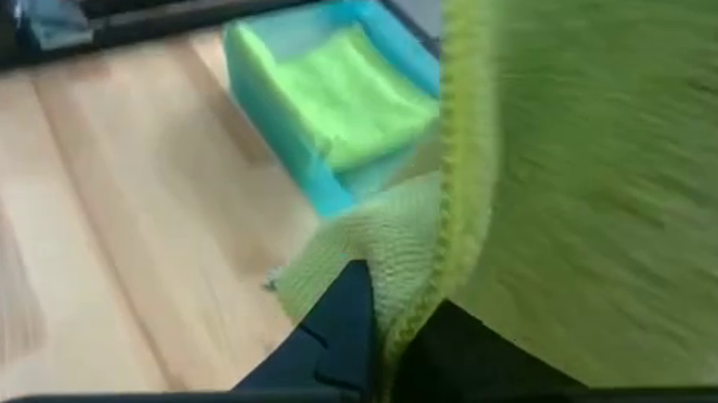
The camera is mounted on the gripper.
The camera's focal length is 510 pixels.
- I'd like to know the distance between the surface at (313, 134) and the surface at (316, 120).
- Around 1.6 cm
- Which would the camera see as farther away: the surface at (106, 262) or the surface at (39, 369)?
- The surface at (106, 262)
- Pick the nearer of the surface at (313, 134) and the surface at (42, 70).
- The surface at (313, 134)
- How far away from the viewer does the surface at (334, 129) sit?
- Around 47.3 cm
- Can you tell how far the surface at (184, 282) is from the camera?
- Around 38.9 cm
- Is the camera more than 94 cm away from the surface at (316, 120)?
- No
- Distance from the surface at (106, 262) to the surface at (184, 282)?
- Around 6.2 cm
